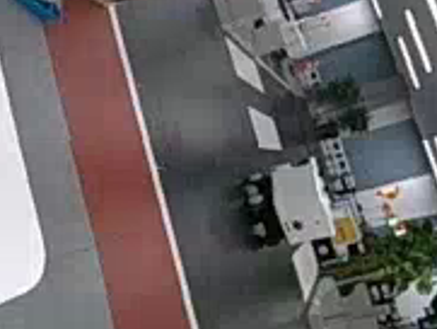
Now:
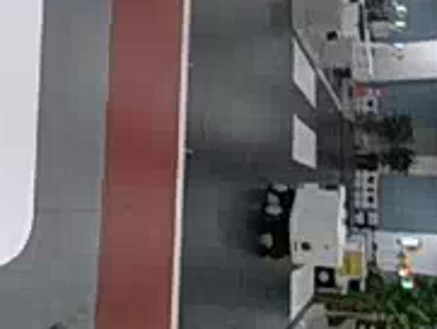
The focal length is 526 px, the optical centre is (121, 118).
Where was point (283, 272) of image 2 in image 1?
[285, 256]
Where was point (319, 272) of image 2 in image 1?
[318, 246]
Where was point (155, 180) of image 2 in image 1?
[138, 203]
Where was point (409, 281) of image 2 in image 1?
[400, 229]
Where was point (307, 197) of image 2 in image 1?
[283, 178]
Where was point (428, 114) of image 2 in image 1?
[367, 70]
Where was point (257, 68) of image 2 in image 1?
[200, 72]
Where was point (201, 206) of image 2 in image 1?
[188, 216]
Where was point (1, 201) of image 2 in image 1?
[13, 231]
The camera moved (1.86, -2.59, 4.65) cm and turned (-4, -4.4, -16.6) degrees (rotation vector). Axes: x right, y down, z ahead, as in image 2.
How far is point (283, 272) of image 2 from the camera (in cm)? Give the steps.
In image 1: (285, 256)
Lens distortion: small
Without the rotation = (285, 256) rotated by (4, 4.4, 16.6) degrees = (285, 268)
Disparity in y = 268 − 272 = -4 px, too small to triangulate
Estimated depth ≈ 567.8 cm
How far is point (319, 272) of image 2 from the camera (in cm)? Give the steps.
In image 1: (318, 246)
Lens distortion: small
Without the rotation = (318, 246) rotated by (4, 4.4, 16.6) degrees = (320, 268)
Disparity in y = 268 − 272 = -4 px, too small to triangulate
Estimated depth ≈ 776.6 cm
